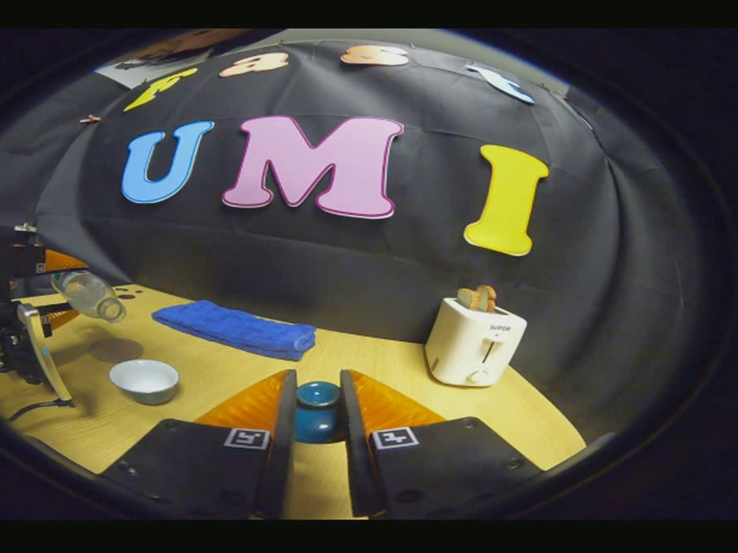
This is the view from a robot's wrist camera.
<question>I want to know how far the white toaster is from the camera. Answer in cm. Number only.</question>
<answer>34.8</answer>
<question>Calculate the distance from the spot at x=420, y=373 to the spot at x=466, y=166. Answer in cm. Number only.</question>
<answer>50.1</answer>
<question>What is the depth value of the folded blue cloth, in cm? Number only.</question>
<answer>40.7</answer>
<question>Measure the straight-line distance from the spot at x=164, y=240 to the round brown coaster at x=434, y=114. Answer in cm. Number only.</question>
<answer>Not found</answer>
